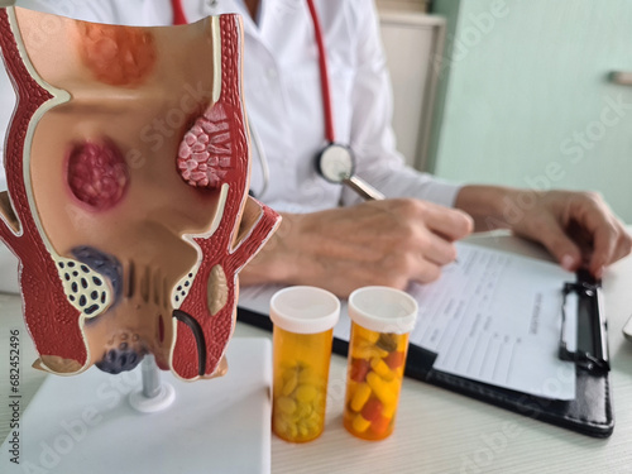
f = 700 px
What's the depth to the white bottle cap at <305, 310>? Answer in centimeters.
39.4 centimeters

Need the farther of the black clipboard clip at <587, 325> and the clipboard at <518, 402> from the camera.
The black clipboard clip

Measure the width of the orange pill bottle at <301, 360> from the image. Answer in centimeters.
3.1 centimeters

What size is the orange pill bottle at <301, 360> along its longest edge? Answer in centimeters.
8.6 centimeters

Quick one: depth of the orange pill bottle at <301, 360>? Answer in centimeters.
38.6 centimeters

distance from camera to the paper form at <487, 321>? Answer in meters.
0.493 meters

